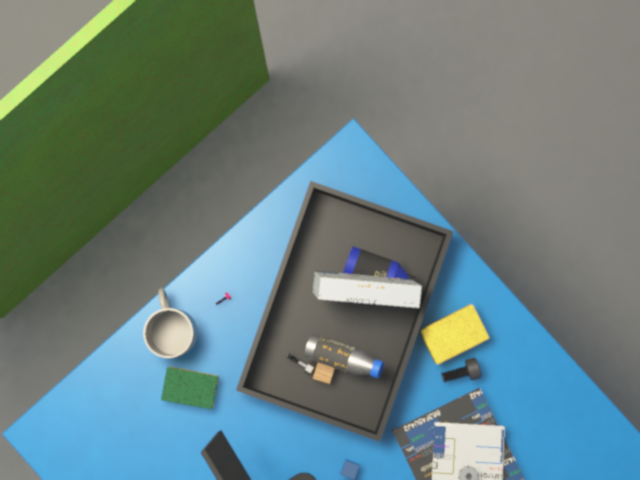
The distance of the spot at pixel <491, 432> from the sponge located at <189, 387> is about 0.53 m.
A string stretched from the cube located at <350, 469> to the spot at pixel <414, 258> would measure 0.38 m.
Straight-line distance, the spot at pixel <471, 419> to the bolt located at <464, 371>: 0.08 m.
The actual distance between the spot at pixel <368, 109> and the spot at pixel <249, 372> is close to 1.03 m.
